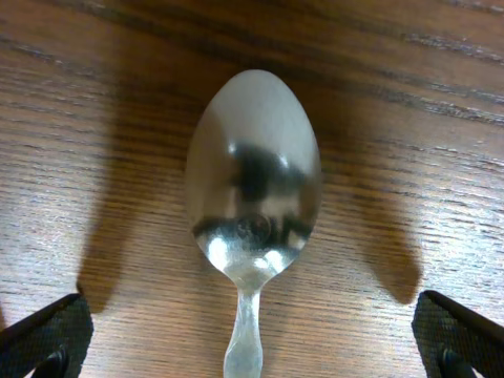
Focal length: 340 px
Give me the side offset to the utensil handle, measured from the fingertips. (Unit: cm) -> 0.2 cm left
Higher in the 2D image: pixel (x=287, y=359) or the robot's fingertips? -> The robot's fingertips
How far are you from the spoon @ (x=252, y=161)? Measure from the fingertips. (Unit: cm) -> Around 4.9 cm
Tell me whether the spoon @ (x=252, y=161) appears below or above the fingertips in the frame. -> Above
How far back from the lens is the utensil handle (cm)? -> Around 8.9 cm
